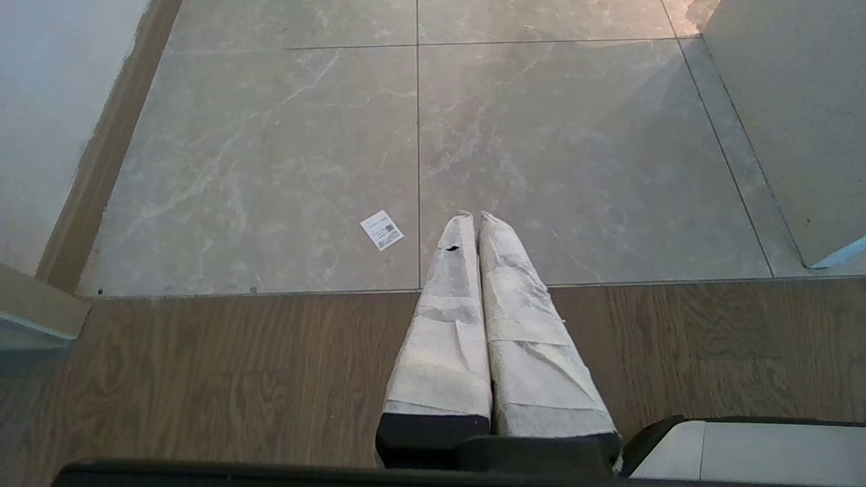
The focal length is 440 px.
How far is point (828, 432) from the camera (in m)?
0.416
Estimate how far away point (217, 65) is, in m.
1.042
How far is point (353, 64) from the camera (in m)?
1.040
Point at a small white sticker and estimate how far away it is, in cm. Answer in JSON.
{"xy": [382, 230], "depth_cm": 82.6}
